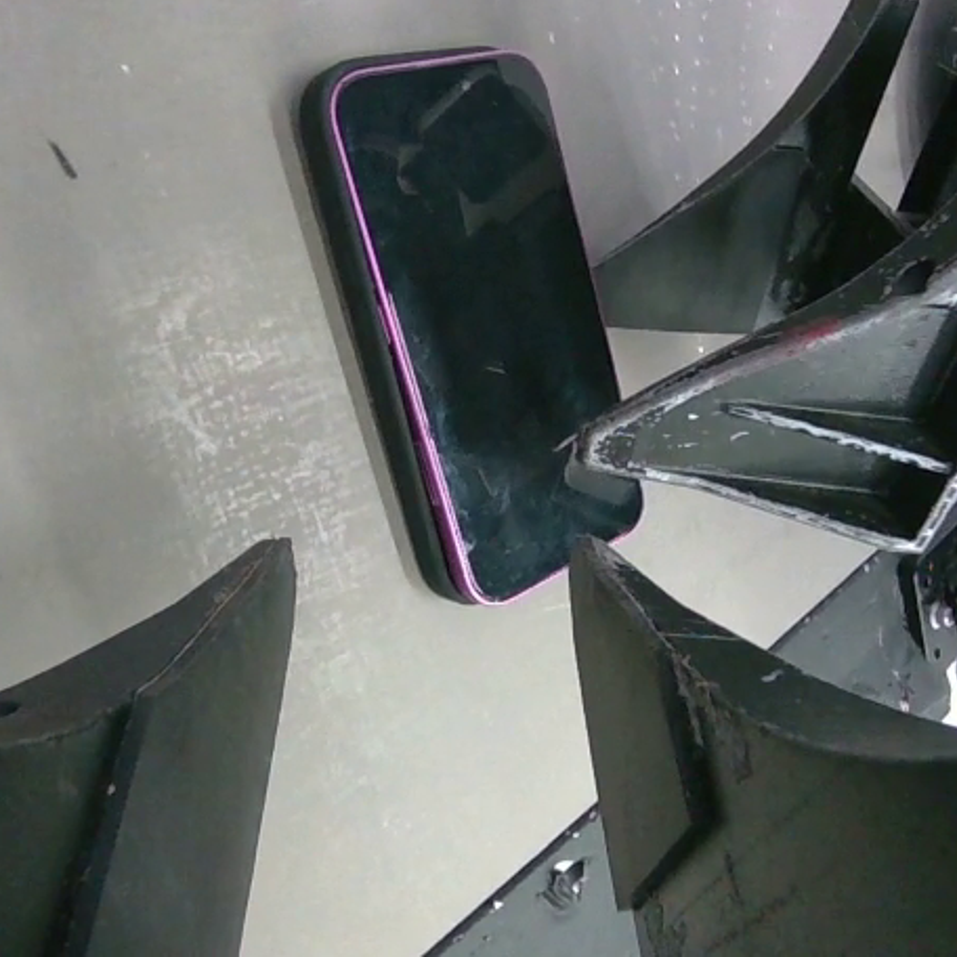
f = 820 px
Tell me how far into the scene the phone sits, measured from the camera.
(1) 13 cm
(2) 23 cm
(2)
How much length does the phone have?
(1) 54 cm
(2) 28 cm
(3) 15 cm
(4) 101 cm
(3)
